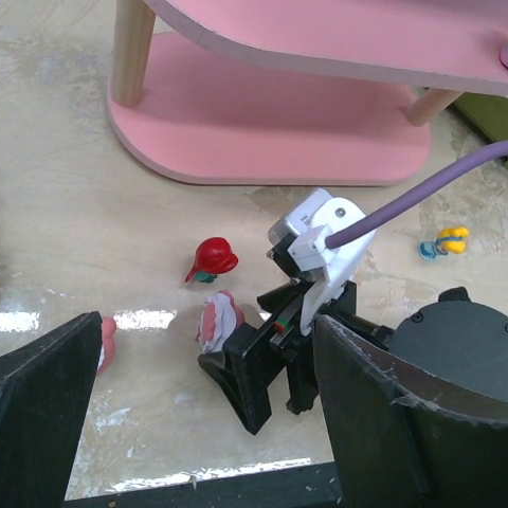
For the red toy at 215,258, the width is 3.1 cm.
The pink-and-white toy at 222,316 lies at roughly 32.6 cm from the camera.
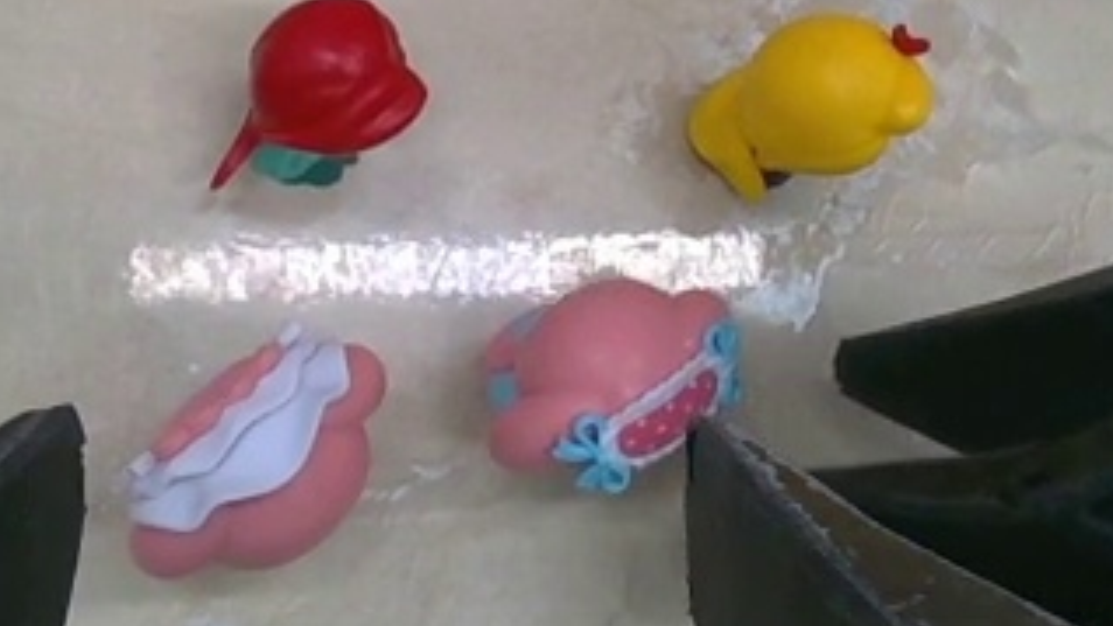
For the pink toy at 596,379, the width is 5.1 cm.
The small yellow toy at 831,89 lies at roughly 29.8 cm from the camera.
